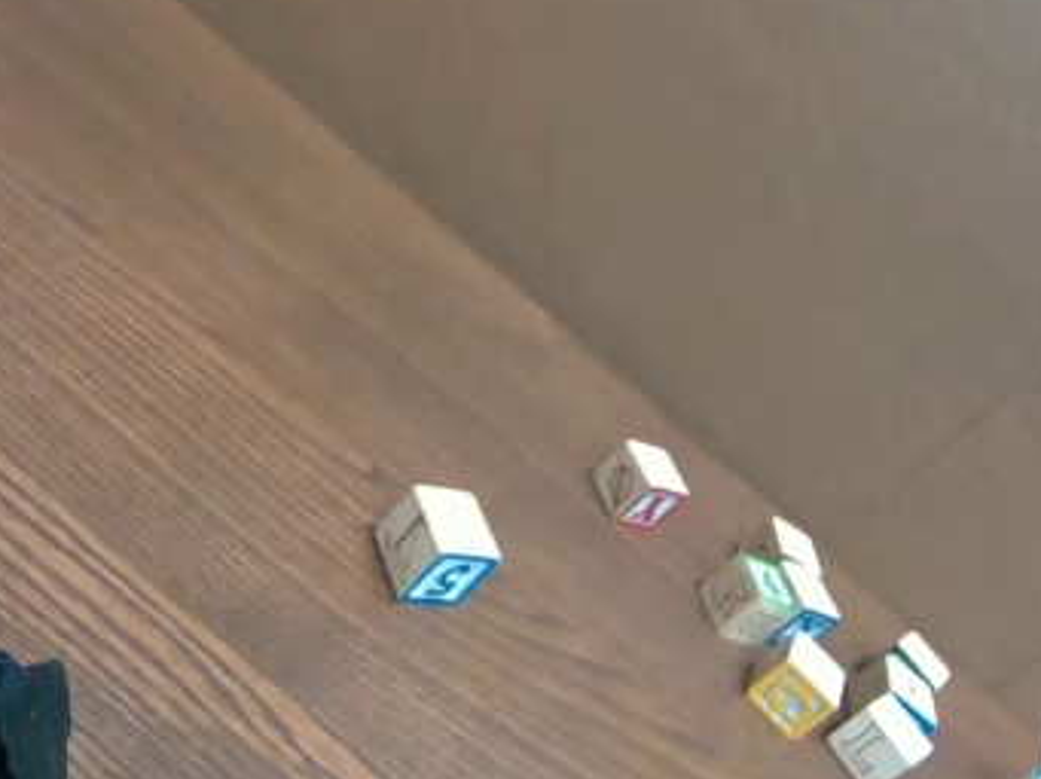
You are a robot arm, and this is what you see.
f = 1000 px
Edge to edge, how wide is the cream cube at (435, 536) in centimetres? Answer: 4.1 centimeters
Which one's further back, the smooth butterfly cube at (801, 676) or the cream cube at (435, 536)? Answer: the smooth butterfly cube
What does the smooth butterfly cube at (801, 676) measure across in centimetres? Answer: 3.6 centimeters
